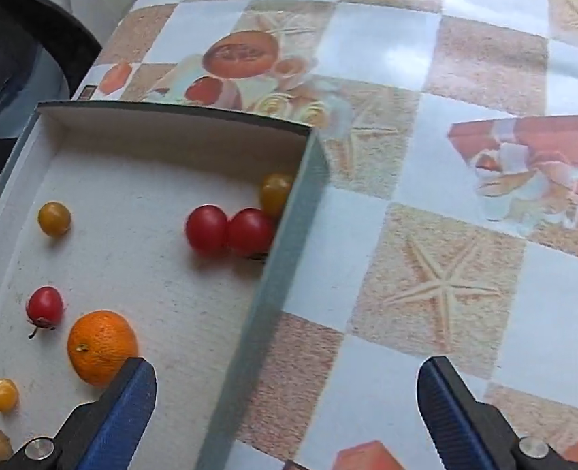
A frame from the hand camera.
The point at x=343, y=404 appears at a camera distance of 0.167 m.
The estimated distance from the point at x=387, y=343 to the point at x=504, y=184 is 0.091 m.
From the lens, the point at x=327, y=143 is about 0.209 m away.
